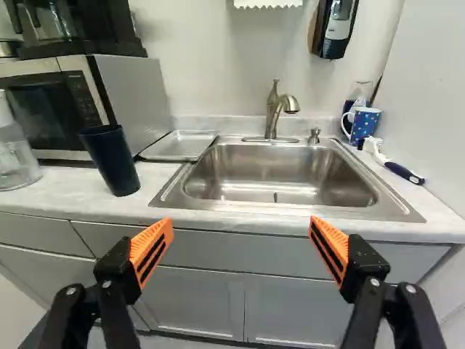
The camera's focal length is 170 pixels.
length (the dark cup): 179 mm
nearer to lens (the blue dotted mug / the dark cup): the dark cup
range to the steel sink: 819 mm
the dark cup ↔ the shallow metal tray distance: 378 mm
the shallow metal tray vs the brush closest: the brush
